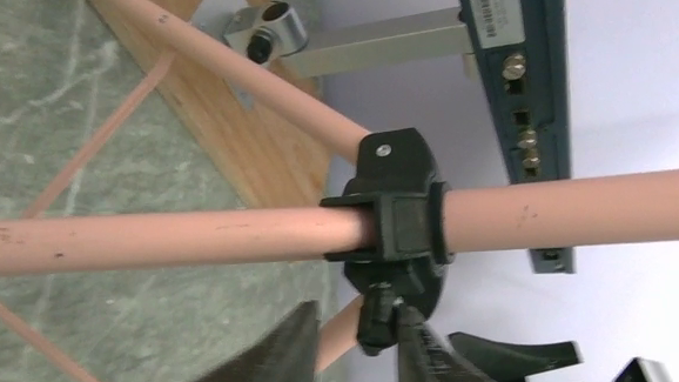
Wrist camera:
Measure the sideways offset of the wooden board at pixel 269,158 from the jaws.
0.113 m left

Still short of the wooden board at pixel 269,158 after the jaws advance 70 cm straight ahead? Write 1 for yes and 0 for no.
0

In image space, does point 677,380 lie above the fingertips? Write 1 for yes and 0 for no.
0

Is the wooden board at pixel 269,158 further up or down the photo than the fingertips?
up

